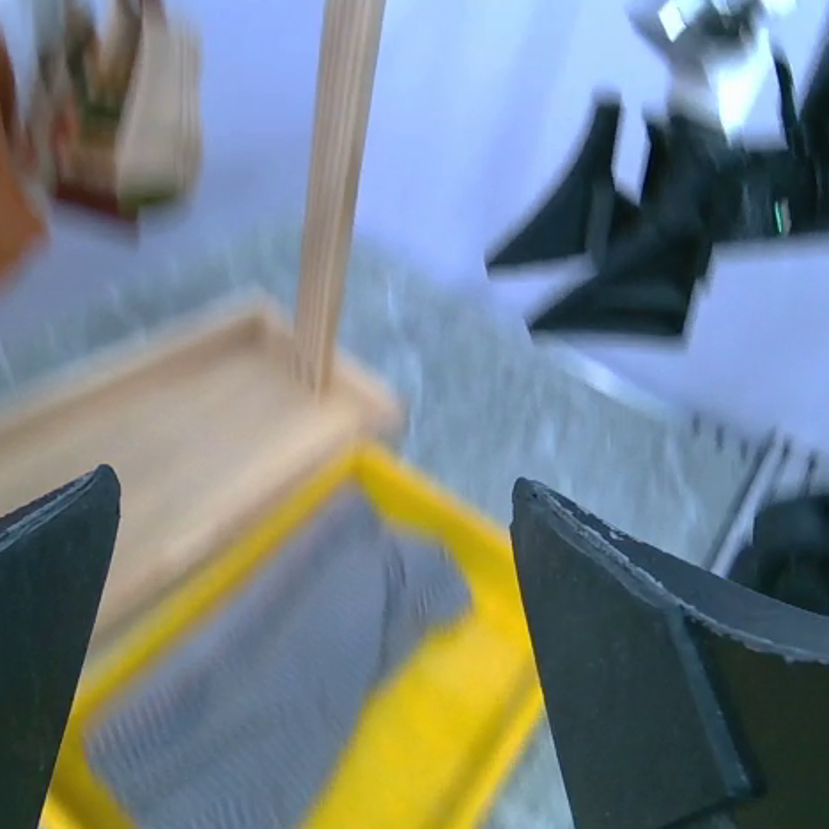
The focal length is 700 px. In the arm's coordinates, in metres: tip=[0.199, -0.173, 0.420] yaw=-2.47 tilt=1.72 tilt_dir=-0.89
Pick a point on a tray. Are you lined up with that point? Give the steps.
Tray: at (443, 732)
Where the gripper would land if it went straight down: below the image
Offset right in the image ≈ 0.130 m
Offset up in the image ≈ 0.123 m
Image right, in the arm's axes = (cos(yaw), sin(yaw)) = (cos(-2.47), sin(-2.47)) = (-0.783, -0.622)
Image up, in the arm's axes = (-sin(yaw), cos(yaw)) = (0.622, -0.783)
Move = offset right · image right + offset up · image up = 0.130 · (-0.783, -0.622) + 0.123 · (0.622, -0.783) = (-0.025, -0.177) m
Goal = tip + move = (0.199, -0.173) + (-0.025, -0.177) = (0.174, -0.350) m
Length of the move = √((-0.025)² + (-0.177)²) = 0.179 m
Lined up (within 0.02 m)? 0.179 ≥ 0.02, so no
